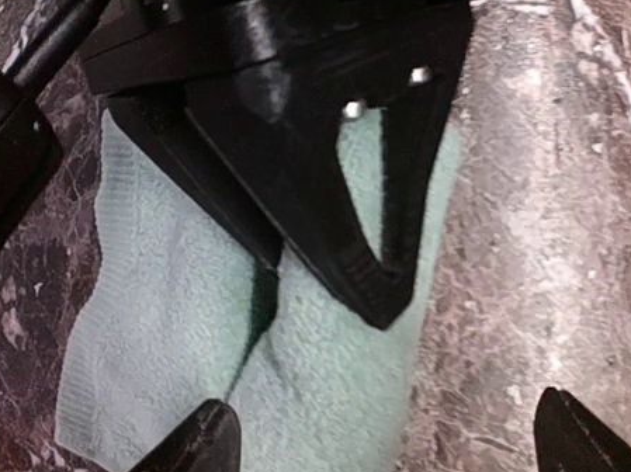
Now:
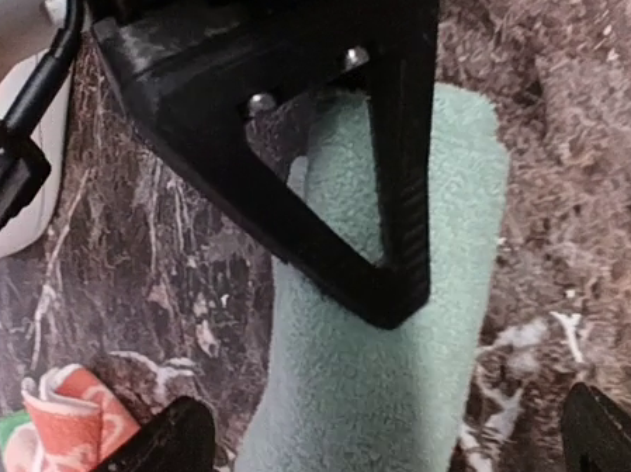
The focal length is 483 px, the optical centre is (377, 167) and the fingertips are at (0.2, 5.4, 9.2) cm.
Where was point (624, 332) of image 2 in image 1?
[444, 360]
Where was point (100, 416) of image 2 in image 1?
out of view
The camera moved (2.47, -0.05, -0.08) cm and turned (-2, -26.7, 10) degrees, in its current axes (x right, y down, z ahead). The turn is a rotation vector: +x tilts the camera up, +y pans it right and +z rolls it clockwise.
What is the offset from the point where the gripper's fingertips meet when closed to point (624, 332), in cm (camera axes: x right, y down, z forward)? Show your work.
In image 1: (444, 360)
Lens distortion: too large to triangulate
Estimated depth ≈ 12.8 cm
Right of the camera ≈ 7.5 cm
Down from the camera ≈ 5.0 cm
From the fingertips = (right, down, depth) − fingertips = (7.5, 5.0, 12.8) − (0.2, 5.4, 9.2) = (7.3, -0.4, 3.6) cm
Between the fingers? no
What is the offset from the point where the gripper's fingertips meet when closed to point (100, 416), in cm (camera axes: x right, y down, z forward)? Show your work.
In image 1: out of view, so can't triangulate
Estimated depth ≈ 20.4 cm
Right of the camera ≈ -14.7 cm
Down from the camera ≈ 13.2 cm
From the fingertips = (right, down, depth) − fingertips = (-14.7, 13.2, 20.4) − (0.2, 5.4, 9.2) = (-14.9, 7.8, 11.2) cm
Between the fingers? no
